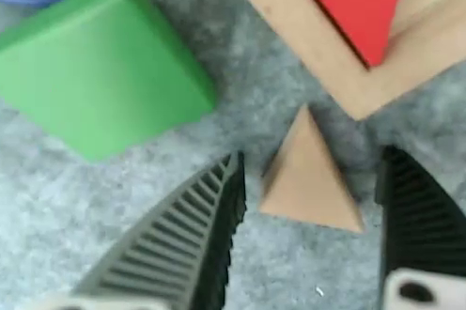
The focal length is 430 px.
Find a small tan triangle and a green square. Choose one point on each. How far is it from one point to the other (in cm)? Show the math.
Small tan triangle: at (308, 180), depth ≈ 10.7 cm
Green square: at (98, 65), depth ≈ 8.4 cm
Difference across the image ≈ 5.1 cm
Depth difference = 10.7 − 8.4 = 2.3 cm
Total distance = √(difference across the image² + depth difference²) = √(5.1² + 2.3²) = 5.6 cm
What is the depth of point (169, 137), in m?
0.113
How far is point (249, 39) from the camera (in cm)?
9.5
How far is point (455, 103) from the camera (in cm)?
10.6
